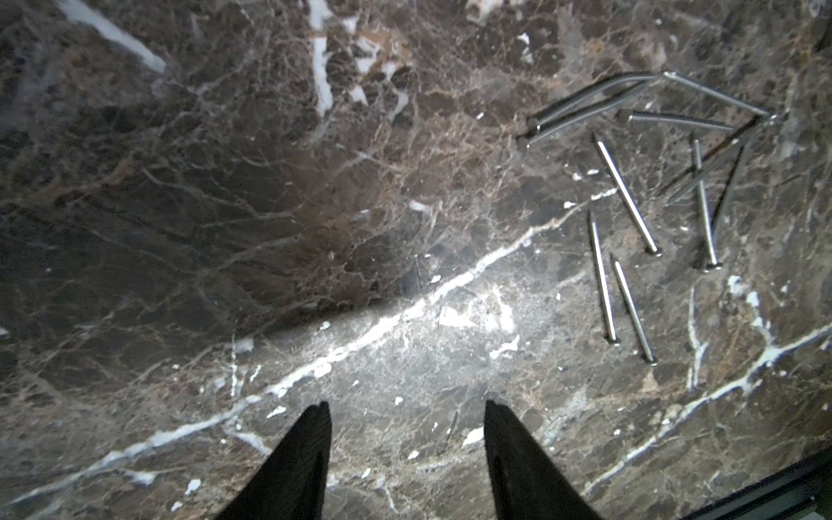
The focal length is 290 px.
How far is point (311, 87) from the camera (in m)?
0.11
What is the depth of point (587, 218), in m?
0.15
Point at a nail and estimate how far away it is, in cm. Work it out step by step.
Location: (654, 250)
Edge pixels: (593, 136), (657, 256)
Size in the image = sqrt((657 - 593)^2 + (256 - 136)^2) = 136 px
Physical size ≈ 7.4 cm
Depth = focal length * physical size / size in the image = 290 * 7.4 / 136 = 15.8 cm
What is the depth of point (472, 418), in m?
0.16
